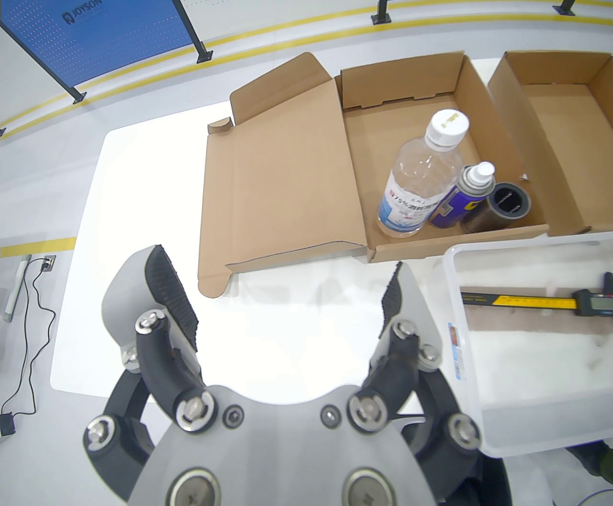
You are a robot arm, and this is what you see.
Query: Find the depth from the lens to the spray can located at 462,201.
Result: roughly 266 mm
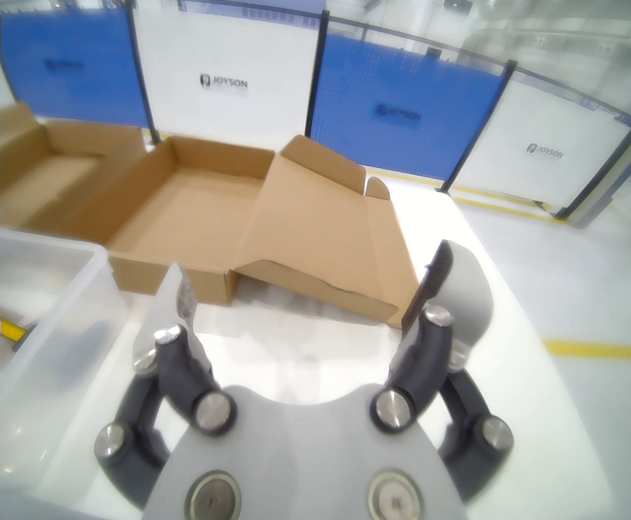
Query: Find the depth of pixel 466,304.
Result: roughly 73 mm
